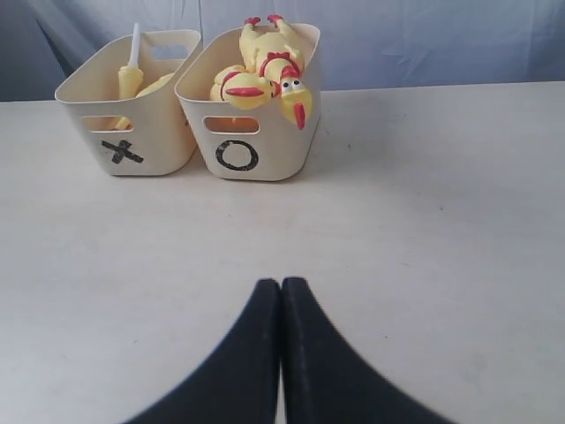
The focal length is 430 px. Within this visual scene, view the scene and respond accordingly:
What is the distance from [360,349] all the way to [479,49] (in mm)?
660

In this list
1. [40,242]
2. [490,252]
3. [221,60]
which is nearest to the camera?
[490,252]

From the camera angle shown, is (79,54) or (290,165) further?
(79,54)

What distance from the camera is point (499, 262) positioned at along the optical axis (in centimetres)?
48.4

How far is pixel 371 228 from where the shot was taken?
0.55m

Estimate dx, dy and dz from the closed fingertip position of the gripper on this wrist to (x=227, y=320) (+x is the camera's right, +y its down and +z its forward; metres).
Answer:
(-0.059, 0.108, 0.360)

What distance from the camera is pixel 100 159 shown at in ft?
2.28

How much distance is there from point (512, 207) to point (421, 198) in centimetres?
10.6

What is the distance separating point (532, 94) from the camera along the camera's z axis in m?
0.72

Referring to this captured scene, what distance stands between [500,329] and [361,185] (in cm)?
25.6

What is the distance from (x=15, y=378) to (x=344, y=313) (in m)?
0.36

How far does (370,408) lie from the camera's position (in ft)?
0.20

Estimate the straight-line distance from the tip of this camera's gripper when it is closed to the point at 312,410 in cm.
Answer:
5.9

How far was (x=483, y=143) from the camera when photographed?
64.2 centimetres

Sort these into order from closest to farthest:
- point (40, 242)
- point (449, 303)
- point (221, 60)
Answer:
1. point (449, 303)
2. point (40, 242)
3. point (221, 60)

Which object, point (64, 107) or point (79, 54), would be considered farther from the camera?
point (79, 54)

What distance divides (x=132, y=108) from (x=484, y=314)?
50.0cm

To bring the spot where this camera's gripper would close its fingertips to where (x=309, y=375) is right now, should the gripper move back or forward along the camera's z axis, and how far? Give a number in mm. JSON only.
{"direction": "back", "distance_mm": 48}

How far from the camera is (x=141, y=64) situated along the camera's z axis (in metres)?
0.81

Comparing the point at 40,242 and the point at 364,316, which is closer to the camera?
the point at 364,316

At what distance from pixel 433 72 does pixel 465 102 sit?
18.7cm

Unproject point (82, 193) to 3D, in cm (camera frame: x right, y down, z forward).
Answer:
(-31.9, 0.0, 70.2)

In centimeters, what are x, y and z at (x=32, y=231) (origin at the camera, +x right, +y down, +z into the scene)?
(-36.7, 5.7, 64.7)

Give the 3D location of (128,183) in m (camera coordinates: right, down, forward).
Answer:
(-0.246, -0.016, 0.702)

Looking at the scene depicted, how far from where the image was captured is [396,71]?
35.77 inches

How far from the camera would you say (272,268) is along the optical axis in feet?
1.73

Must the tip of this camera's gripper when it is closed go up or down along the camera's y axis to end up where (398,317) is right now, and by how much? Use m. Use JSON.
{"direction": "down", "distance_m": 0.097}
